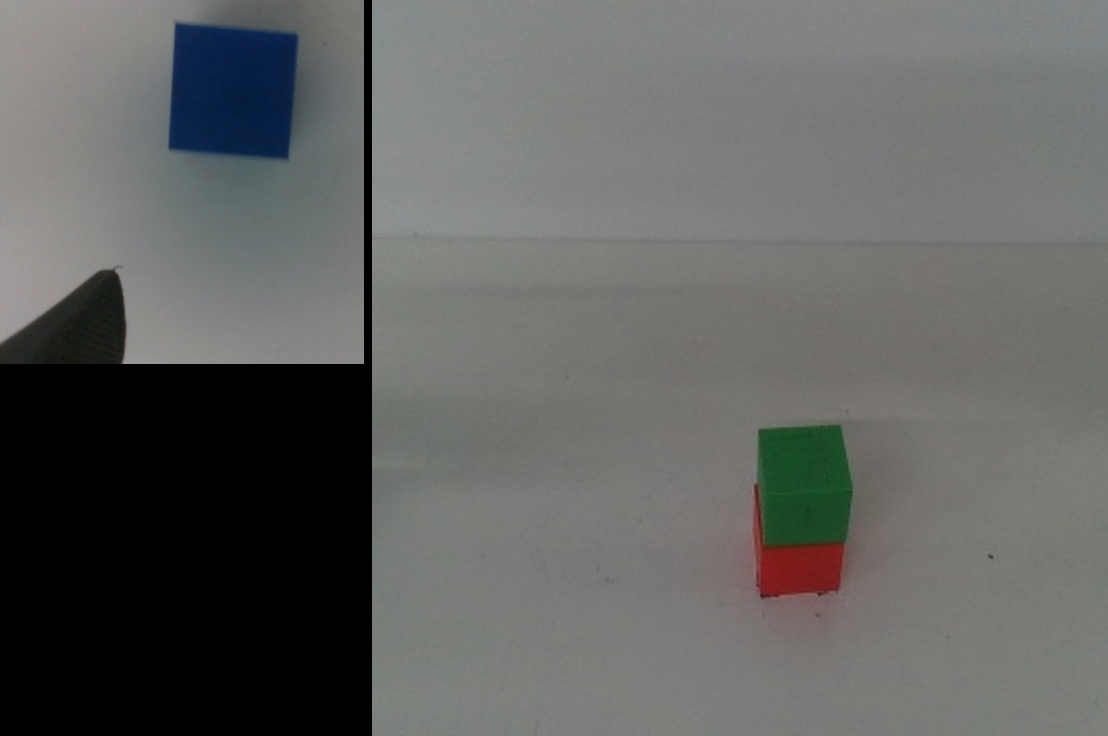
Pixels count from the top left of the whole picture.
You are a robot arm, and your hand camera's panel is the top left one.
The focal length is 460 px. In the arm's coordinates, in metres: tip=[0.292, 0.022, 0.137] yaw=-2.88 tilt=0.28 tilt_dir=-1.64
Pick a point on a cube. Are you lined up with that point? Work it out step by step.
Cube: at (235, 89)
Where the gripper would land: (235, 218)
Offset right in the picture ~ -0.001 m
Offset up in the picture ~ 0.061 m
Picture right, in the arm's axes = (cos(yaw), sin(yaw)) = (cos(-2.88), sin(-2.88)) = (-0.966, -0.259)
Picture up, in the arm's axes = (-sin(yaw), cos(yaw)) = (0.259, -0.966)
Move = offset right * picture right + offset up * picture up = -0.001 * (-0.966, -0.259) + 0.061 * (0.259, -0.966) = (0.017, -0.059) m
New position = tip + move = (0.292, 0.022) + (0.017, -0.059) = (0.309, -0.037) m
Distance to move = sqrt(0.017**2 + (-0.059)**2) = 0.061 m
Lined up (within 0.02 m)? 0.061 >= 0.02, so no
